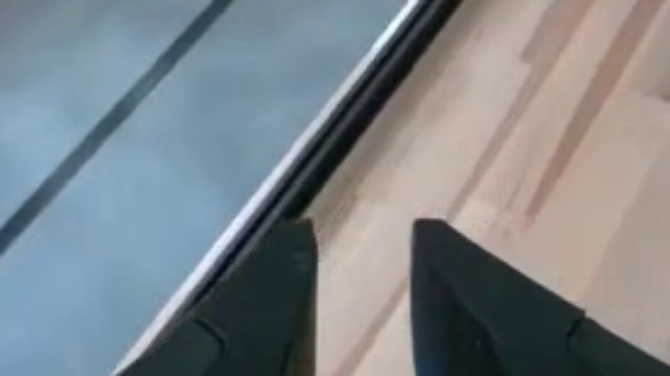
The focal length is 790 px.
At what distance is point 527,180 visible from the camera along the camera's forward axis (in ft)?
1.635

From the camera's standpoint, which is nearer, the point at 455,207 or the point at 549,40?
the point at 455,207

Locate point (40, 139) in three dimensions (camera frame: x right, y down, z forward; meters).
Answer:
(-0.831, -0.137, 2.169)

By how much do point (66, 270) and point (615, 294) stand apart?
5.220 ft

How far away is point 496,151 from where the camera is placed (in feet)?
1.704

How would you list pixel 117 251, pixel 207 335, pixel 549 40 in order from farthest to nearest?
pixel 117 251, pixel 549 40, pixel 207 335

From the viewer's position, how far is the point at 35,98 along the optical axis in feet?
7.536

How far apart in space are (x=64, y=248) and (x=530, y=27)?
1538 mm

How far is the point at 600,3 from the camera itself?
571mm

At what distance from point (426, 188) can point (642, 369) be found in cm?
45.4

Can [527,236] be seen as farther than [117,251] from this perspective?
No

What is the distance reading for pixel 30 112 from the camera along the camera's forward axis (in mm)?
2261

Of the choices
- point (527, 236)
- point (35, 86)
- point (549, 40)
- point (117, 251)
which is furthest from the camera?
point (35, 86)

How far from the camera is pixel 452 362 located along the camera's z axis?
3.32 inches

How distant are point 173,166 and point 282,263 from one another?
1882 mm

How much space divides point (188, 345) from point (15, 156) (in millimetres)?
2267

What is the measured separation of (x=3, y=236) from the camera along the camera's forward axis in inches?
77.07

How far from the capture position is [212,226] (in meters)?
1.765

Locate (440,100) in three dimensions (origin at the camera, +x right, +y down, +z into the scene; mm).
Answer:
(74, -63, 562)

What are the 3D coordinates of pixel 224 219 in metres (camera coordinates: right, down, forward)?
(-0.249, 0.068, 1.764)

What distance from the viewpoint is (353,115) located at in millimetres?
563

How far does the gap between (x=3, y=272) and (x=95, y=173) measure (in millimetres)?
330

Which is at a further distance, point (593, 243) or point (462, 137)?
point (462, 137)
